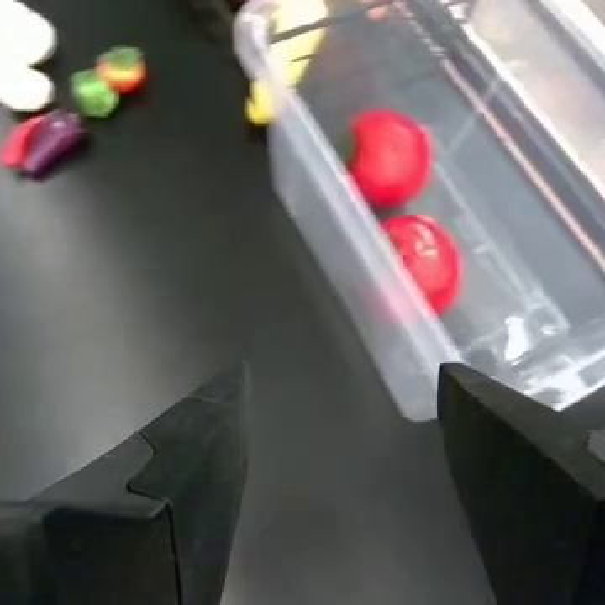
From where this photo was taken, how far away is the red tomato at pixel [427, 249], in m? 0.342 m.
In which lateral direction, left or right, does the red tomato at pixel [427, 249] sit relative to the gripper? Right.
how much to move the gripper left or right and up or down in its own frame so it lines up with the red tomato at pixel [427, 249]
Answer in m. Right: 0.064 m, down: 0.036 m.
